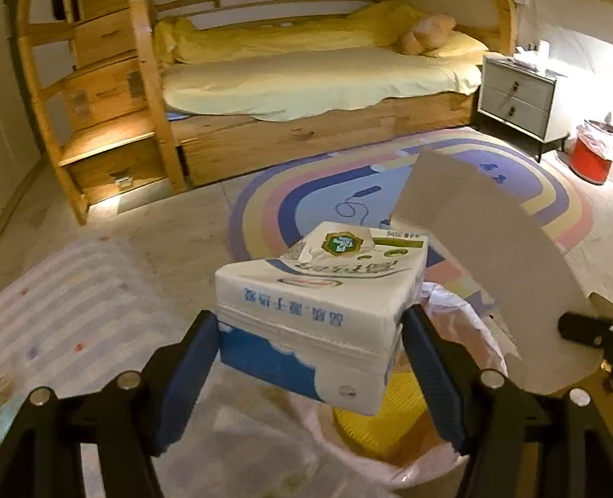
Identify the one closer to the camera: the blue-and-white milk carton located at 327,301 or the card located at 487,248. the blue-and-white milk carton
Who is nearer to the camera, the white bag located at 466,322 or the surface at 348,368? the surface at 348,368
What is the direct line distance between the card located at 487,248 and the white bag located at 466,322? 23.0 centimetres
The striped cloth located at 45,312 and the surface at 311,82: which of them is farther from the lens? the surface at 311,82
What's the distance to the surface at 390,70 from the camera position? 128.2 centimetres
